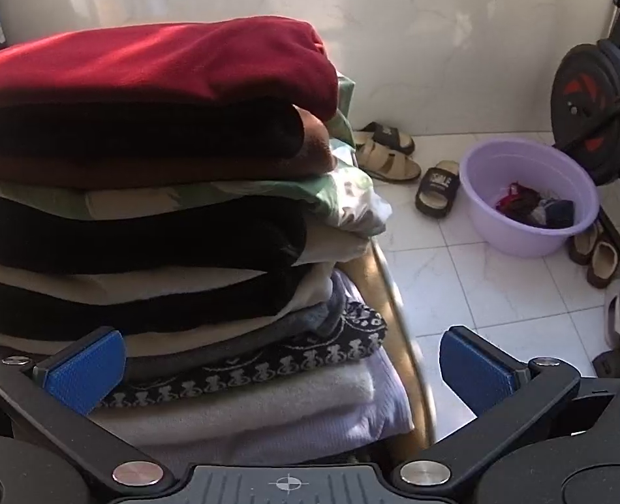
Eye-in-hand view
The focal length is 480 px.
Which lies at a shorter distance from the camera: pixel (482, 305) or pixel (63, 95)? pixel (63, 95)
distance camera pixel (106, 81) 31.9cm
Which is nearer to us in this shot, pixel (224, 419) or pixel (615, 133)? pixel (224, 419)
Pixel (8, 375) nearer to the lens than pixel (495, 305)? yes
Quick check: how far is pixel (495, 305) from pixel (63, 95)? 127.3cm
